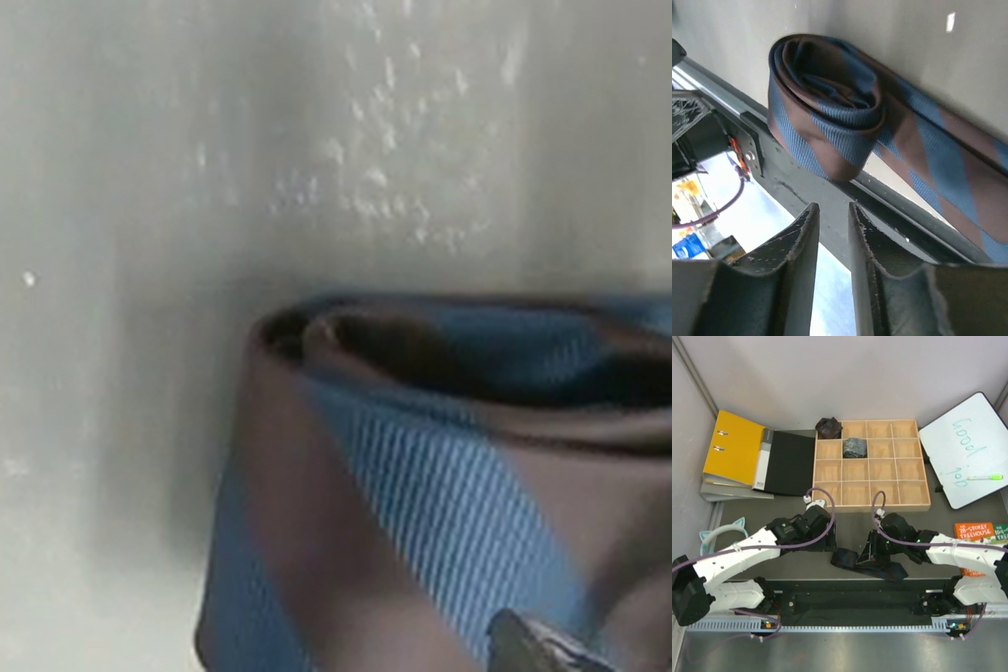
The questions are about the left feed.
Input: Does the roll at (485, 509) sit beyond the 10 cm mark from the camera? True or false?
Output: true
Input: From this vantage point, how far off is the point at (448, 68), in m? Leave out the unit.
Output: 0.226
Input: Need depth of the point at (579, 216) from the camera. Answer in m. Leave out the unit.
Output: 0.242
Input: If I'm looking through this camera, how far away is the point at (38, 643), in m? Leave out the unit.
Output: 0.230
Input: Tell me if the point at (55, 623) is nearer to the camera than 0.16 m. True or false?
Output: false
